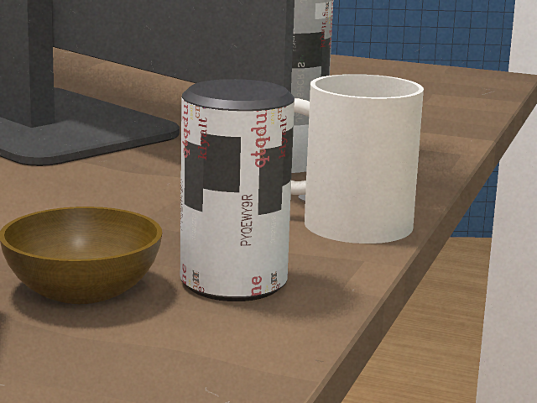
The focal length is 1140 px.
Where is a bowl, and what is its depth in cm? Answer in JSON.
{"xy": [80, 242], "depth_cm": 71.5}
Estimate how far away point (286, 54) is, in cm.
80.8
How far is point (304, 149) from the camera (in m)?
0.932
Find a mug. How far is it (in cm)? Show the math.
Location: (361, 157)
Edge pixels: (307, 154), (417, 162)
Apparent size = √((417 - 307)² + (162 - 154)²) = 110 px
Physical size ≈ 7.6 cm
Distance = focal length · physical size / apparent size = 1140 · 7.6 / 110 = 78.8 cm
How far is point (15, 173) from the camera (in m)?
0.909
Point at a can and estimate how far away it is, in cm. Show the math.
Location: (236, 188)
Edge pixels: (236, 301), (238, 79)
Apparent size = √((238 - 236)² + (301 - 79)²) = 222 px
Physical size ≈ 13.3 cm
Distance = focal length · physical size / apparent size = 1140 · 13.3 / 222 = 68.3 cm
